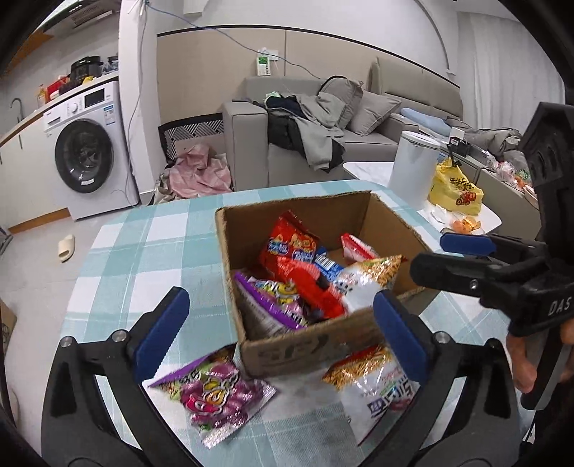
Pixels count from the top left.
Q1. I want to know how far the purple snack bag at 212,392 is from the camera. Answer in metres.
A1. 0.146 metres.

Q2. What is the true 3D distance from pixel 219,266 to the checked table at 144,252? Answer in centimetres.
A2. 15.1 centimetres.

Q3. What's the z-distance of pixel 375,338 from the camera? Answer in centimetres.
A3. 18.4 centimetres.

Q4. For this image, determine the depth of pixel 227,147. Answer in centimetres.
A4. 136.1 centimetres.

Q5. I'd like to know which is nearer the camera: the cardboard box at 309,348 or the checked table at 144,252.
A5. The cardboard box.

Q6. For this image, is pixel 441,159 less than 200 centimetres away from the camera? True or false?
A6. True.

